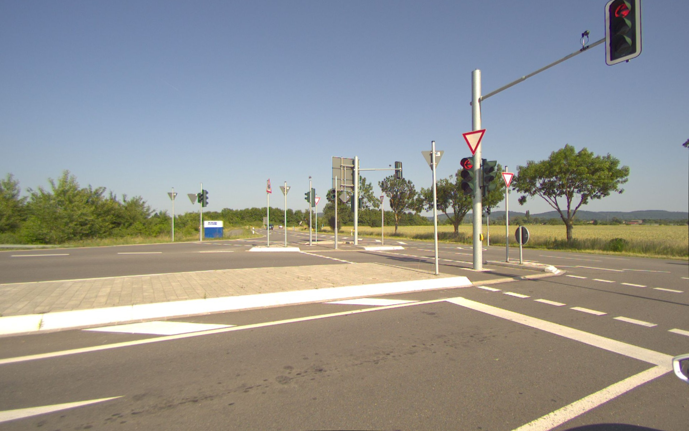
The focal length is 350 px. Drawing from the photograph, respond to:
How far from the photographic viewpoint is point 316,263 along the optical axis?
10619mm

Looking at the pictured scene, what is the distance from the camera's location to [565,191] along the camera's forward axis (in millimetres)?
34742

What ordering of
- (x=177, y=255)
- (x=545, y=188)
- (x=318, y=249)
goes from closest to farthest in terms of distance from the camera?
1. (x=177, y=255)
2. (x=318, y=249)
3. (x=545, y=188)

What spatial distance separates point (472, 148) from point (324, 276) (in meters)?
6.41

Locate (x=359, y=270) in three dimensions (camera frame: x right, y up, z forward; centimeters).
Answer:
(32, -126, 886)

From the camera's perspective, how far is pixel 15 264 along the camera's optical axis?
9477 millimetres

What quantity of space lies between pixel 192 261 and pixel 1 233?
22.7 meters

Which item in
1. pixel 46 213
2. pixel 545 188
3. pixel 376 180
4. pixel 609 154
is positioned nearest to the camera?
pixel 46 213

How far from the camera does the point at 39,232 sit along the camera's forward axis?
25880 mm

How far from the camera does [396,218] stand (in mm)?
59224

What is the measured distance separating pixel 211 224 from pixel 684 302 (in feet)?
93.0

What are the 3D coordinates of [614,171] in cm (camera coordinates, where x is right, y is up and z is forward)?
(2426, 402, 3207)

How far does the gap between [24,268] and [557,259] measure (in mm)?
17559

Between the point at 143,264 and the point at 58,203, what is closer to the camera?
the point at 143,264

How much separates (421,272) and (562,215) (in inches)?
1239

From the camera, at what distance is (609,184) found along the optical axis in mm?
32570

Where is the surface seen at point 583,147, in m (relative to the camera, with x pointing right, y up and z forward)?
(21.35, 6.11, 31.96)

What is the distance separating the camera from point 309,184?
80.3 ft

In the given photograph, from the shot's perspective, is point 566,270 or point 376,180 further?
point 376,180

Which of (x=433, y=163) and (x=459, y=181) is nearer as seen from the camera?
(x=433, y=163)

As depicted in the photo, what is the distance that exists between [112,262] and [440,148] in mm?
9809

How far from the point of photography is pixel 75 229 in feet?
89.6

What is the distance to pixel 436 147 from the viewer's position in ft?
29.3
